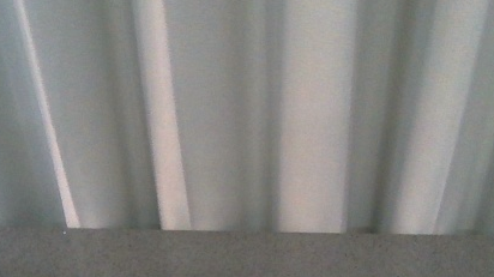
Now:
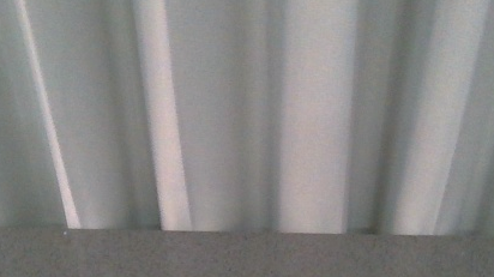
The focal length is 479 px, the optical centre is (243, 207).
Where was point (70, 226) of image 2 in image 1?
[69, 225]
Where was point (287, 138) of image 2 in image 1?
[286, 137]
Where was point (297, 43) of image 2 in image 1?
[297, 42]
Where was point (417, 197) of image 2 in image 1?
[417, 196]
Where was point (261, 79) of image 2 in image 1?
[261, 78]
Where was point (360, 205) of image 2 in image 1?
[360, 204]
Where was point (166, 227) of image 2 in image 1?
[165, 226]
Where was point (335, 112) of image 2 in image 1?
[334, 111]
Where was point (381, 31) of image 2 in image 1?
[381, 30]
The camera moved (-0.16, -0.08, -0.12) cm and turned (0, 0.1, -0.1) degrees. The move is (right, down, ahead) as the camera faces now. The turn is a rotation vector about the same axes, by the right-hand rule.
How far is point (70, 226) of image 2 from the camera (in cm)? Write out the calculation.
Match in image 1: (69, 225)
Lens distortion: small
With the camera's turn undone = (69, 225) rotated by (0, -0.1, 0.1) degrees = (68, 225)
Shift in x = 68 - 70 = -2 px, too small to triangulate
Depth by eye ~ 66.3 cm
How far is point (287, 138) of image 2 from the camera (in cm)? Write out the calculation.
Match in image 1: (286, 137)
Lens distortion: small
With the camera's turn undone = (286, 137) rotated by (0, -0.1, 0.1) degrees = (285, 137)
Shift in x = 285 - 287 = -2 px, too small to triangulate
Depth by eye ~ 58.6 cm
